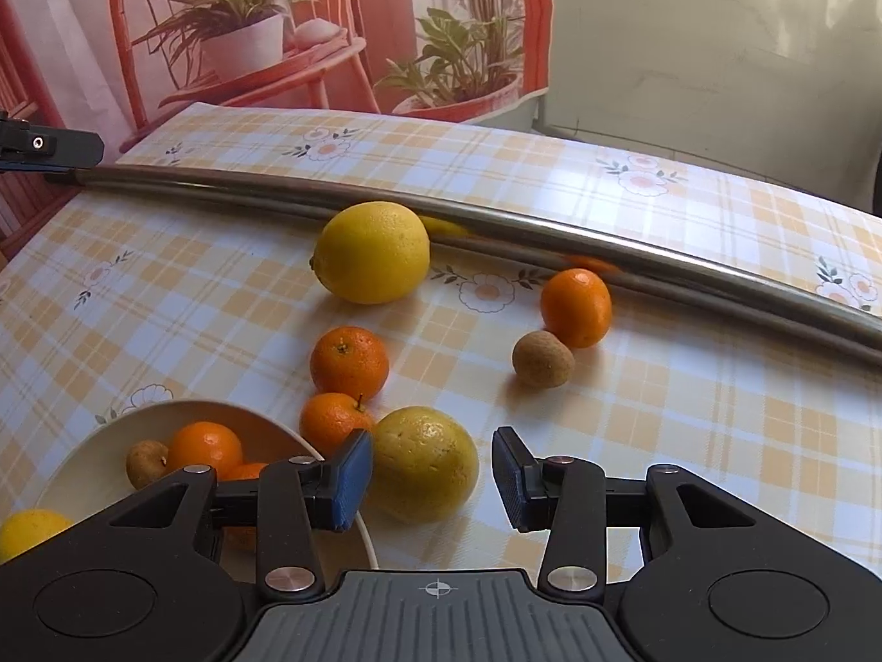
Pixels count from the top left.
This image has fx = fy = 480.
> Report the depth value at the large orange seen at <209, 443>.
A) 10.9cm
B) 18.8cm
B
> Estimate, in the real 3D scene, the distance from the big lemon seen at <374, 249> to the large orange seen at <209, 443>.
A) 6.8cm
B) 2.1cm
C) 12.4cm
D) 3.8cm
C
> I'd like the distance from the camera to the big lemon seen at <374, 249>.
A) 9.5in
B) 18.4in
A
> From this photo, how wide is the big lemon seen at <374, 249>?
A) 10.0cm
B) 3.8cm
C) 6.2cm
C
